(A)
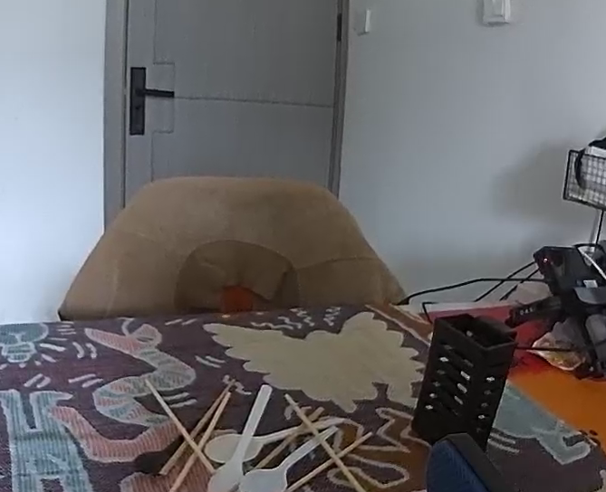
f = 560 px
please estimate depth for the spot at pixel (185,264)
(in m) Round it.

Roughly 0.93 m.

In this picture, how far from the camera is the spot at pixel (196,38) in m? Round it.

The spot at pixel (196,38) sits about 1.79 m away.

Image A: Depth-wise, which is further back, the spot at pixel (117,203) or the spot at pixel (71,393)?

That's the spot at pixel (117,203).

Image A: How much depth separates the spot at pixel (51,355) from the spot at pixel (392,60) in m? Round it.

Just about 1.14 m.

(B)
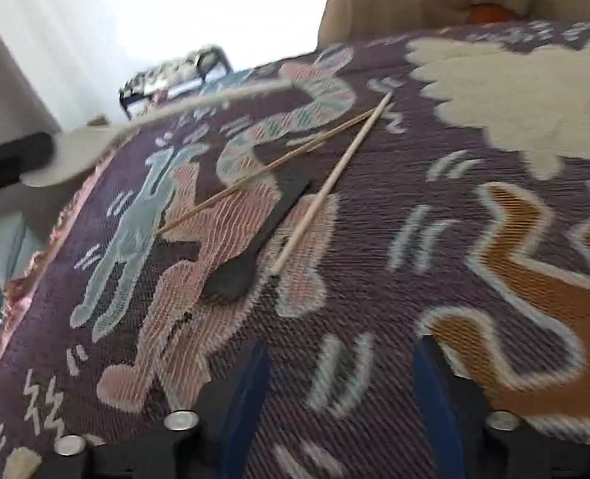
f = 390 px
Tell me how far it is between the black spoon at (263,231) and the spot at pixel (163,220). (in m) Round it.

It's about 0.11 m.

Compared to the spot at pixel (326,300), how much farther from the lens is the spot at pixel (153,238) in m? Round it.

The gap is 0.10 m.

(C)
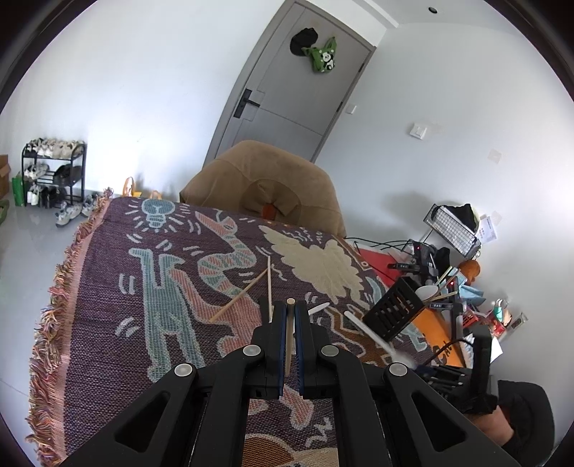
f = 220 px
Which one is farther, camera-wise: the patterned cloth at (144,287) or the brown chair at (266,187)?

The brown chair is further away.

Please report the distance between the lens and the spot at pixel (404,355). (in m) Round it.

Maybe 0.37 m.

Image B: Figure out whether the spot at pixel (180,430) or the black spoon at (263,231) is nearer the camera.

Should be the spot at pixel (180,430).

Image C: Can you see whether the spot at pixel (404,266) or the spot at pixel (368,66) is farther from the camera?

The spot at pixel (368,66).

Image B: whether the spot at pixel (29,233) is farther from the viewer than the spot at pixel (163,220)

Yes

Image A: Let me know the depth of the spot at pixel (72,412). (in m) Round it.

0.49 m or so.

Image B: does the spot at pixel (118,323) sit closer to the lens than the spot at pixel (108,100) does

Yes

